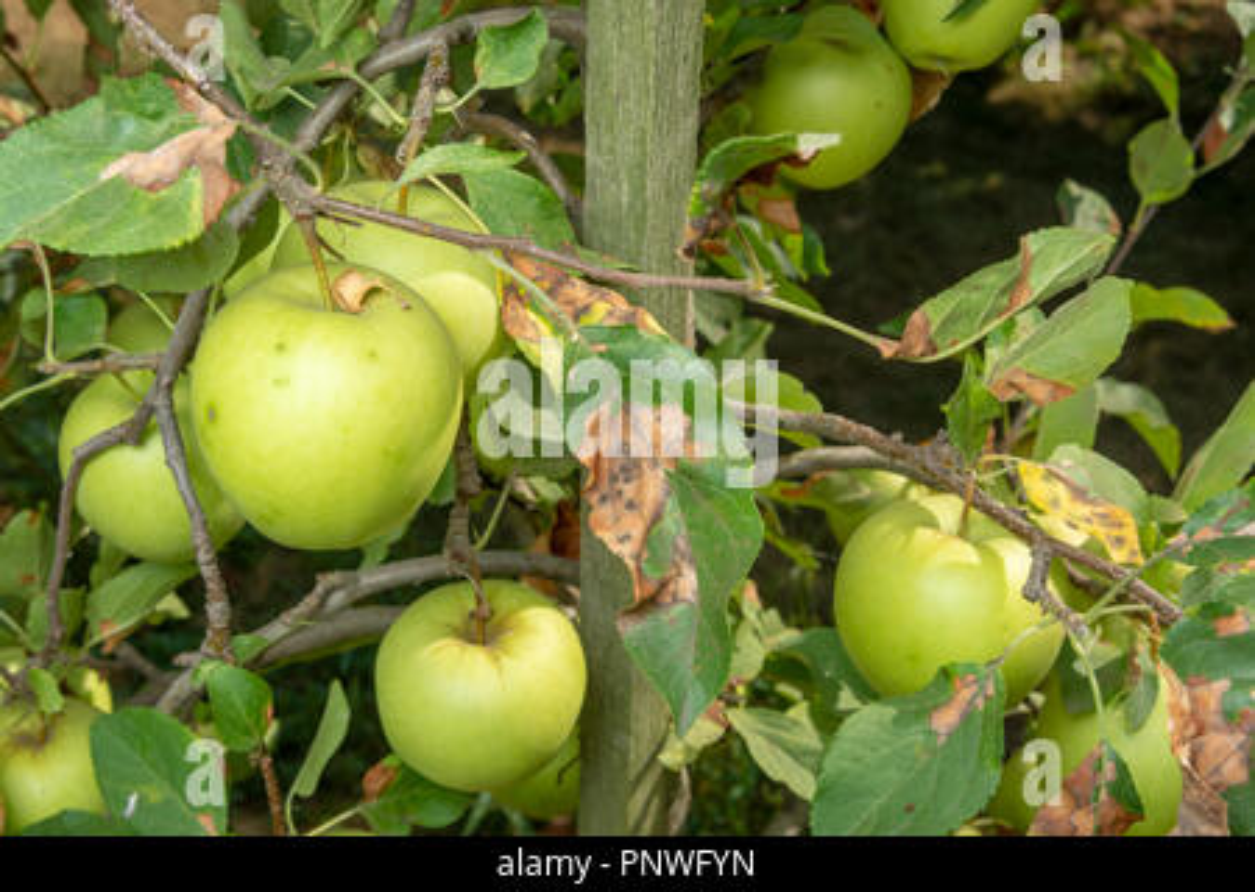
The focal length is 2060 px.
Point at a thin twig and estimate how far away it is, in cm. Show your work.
Location: (960, 483)
Edges: (732, 405), (1178, 611)
Span in pixels = sqrt((1178 - 732)**2 + (611 - 405)**2) = 491 px
True span ~ 14.7 cm
Depth = focal length * true span / span in pixels = 2060 * 14.7 / 491 = 61.7 cm
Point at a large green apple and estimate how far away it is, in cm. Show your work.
Location: (327, 405)
Edges: (308, 266), (344, 547)
Span in pixels = sqrt((344 - 308)**2 + (547 - 266)**2) = 283 px
True span ~ 6.9 cm
Depth = focal length * true span / span in pixels = 2060 * 6.9 / 283 = 50.2 cm
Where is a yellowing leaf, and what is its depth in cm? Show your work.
Location: (1083, 511)
Edges: (1019, 466), (1142, 556)
Span in pixels = sqrt((1142 - 1019)**2 + (556 - 466)**2) = 152 px
True span ~ 4.5 cm
Depth = focal length * true span / span in pixels = 2060 * 4.5 / 152 = 61.0 cm
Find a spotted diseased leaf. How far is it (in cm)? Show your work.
Location: (670, 547)
Edges: (637, 405), (704, 709)
Span in pixels = sqrt((704 - 637)**2 + (709 - 405)**2) = 311 px
True span ~ 7.6 cm
Depth = focal length * true span / span in pixels = 2060 * 7.6 / 311 = 50.3 cm
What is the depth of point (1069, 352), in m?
0.587
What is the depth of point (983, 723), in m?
0.561
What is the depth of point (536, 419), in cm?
61.4
